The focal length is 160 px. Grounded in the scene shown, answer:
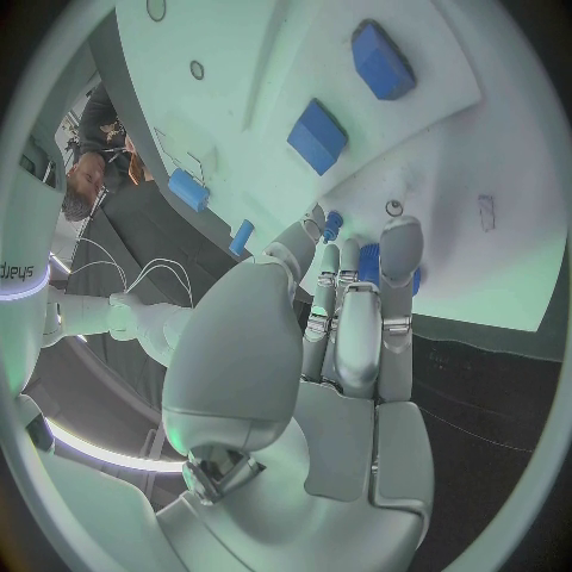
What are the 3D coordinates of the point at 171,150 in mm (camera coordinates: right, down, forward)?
(-129, -119, 126)

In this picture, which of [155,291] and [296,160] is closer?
[296,160]

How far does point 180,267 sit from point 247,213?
3.605ft

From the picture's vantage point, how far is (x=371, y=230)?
102mm

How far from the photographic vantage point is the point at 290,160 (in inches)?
3.72

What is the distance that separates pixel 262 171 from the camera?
0.392ft

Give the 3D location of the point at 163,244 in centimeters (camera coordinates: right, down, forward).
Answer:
(-96.3, -26.1, 101.7)

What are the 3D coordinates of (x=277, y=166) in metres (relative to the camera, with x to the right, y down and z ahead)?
(-0.009, -0.071, 0.106)

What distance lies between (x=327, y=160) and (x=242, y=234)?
146 mm

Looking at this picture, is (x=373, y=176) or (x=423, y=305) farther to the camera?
(x=423, y=305)

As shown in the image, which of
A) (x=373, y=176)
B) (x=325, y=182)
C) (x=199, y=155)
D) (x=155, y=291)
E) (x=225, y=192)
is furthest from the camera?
(x=155, y=291)

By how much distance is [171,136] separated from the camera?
0.345ft

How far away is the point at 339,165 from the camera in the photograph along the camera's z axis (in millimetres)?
76

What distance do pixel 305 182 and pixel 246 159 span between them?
0.06 meters

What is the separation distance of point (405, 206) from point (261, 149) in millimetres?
99

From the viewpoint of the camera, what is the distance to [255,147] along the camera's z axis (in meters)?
0.10

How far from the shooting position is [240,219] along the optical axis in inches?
8.75

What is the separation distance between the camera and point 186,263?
104.7 centimetres

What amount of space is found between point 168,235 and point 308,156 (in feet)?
4.56

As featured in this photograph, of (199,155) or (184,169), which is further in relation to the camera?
(184,169)

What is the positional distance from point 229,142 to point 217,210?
16.9 centimetres

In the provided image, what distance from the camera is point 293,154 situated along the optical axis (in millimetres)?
88

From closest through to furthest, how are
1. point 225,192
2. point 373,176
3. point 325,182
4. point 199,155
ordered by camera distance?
1. point 373,176
2. point 325,182
3. point 199,155
4. point 225,192
